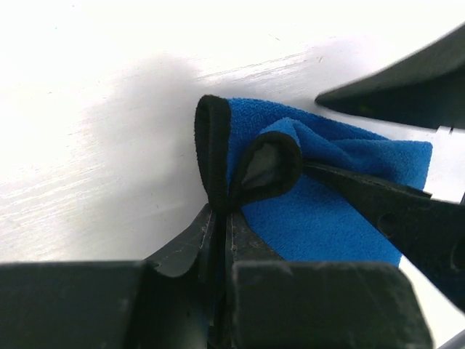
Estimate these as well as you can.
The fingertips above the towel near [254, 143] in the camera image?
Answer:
No.
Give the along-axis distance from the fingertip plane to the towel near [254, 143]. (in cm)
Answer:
The towel near [254, 143] is 1.7 cm ahead.
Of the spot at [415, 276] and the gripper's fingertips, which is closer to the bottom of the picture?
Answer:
The spot at [415, 276] is closer to the bottom edge than the gripper's fingertips.
